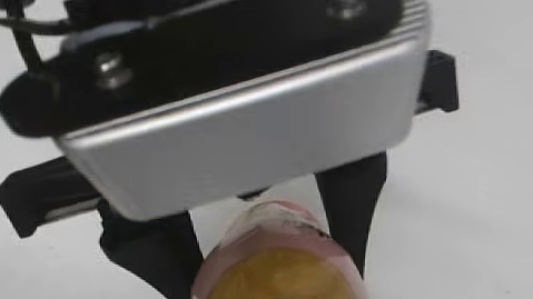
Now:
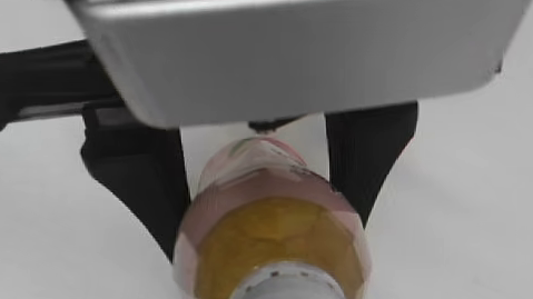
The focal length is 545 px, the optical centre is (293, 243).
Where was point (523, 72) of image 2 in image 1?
[513, 81]
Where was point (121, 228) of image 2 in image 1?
[157, 297]
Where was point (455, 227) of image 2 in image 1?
[475, 240]
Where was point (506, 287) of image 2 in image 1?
out of view
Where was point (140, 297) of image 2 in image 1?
out of view
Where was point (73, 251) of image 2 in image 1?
out of view
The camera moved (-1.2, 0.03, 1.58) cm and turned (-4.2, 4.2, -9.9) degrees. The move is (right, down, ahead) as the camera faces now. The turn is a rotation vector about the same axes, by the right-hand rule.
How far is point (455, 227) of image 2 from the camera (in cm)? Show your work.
Same point in image 1: (475, 240)
Lens distortion: small
With the camera's turn undone = (475, 240) rotated by (4.2, -4.2, 9.9) degrees = (433, 228)
Parallax in x = 433 - 455 = -22 px
Pixels from centre = 433 - 293 = 140 px
Depth = (focal length * move right - pixels from centre * move ahead) / parallax = (545 * (-1.2) - 140 * 1.58) / (-22) = (-654 - 221.2) / (-22) = -875.2 / (-22) = 39.8 cm
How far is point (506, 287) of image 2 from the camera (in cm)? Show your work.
Same point in image 1: out of view, so can't triangulate
Estimated depth: about 40.4 cm
